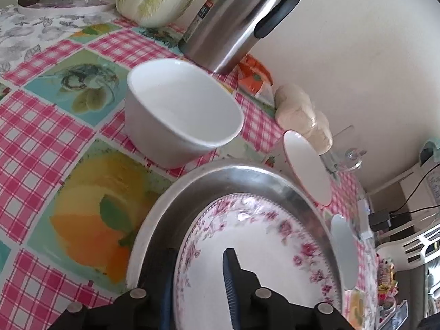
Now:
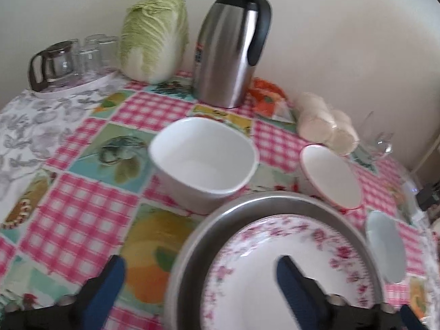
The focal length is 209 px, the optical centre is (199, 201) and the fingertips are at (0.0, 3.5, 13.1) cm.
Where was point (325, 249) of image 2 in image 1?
[289, 244]
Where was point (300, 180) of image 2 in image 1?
[276, 161]
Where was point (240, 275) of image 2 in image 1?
[204, 259]
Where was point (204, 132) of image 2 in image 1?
[193, 79]
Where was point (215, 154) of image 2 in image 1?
[199, 105]
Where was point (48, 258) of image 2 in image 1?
out of view
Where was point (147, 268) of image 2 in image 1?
[88, 219]
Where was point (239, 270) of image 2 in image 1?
[204, 253]
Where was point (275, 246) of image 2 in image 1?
[238, 233]
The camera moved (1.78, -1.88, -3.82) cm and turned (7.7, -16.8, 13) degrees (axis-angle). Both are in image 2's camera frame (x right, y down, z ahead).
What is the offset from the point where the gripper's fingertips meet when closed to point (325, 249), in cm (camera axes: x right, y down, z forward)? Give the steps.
Same point in image 1: (289, 244)
Lens distortion: too large to triangulate
Depth ~ 19.1 cm
Right of the camera ~ 13.7 cm
Down from the camera ~ 5.2 cm
Offset = (right, down, depth) - fingertips = (13.7, 5.2, 19.1) - (0.0, 3.5, 13.1) = (13.7, 1.7, 6.0) cm
Between the fingers? no
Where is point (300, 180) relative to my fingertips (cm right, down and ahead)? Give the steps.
Same point in image 1: (276, 161)
Lens distortion: too large to triangulate
Depth ~ 23.8 cm
Right of the camera ~ 12.6 cm
Down from the camera ~ -2.5 cm
Offset = (right, down, depth) - fingertips = (12.6, -2.5, 23.8) - (0.0, 3.5, 13.1) = (12.6, -6.0, 10.7) cm
Between the fingers? no
